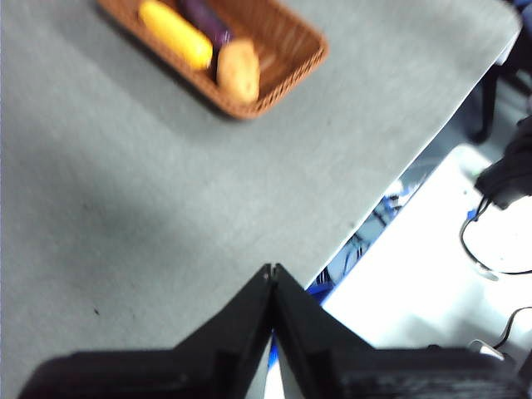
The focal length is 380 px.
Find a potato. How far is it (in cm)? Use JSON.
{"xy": [238, 71], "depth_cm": 49.9}
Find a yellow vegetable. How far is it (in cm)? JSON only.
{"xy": [169, 27], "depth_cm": 50.4}
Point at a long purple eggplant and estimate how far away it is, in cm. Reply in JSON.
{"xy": [213, 29], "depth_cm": 53.5}
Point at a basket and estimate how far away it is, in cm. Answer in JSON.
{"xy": [291, 47], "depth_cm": 55.5}
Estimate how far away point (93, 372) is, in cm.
5.3
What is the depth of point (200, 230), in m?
0.457
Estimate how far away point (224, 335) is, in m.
0.084
